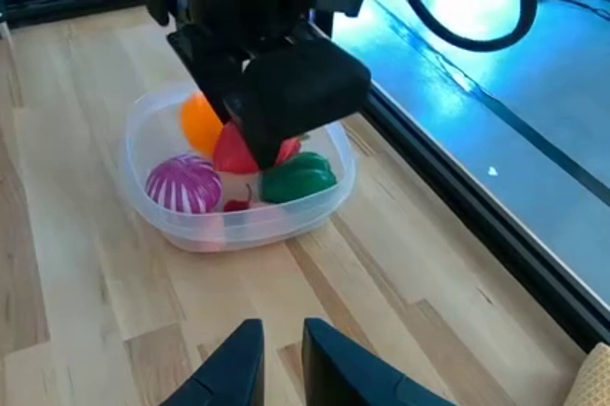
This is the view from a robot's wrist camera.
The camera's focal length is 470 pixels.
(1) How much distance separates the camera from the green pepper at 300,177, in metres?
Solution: 0.341
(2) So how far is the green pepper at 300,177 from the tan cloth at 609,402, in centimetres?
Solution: 22.9
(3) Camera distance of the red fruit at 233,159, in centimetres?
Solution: 34.9
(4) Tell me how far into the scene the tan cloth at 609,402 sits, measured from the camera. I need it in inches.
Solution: 10.0
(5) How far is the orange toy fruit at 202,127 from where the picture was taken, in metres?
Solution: 0.375
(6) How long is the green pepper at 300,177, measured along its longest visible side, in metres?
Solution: 0.055
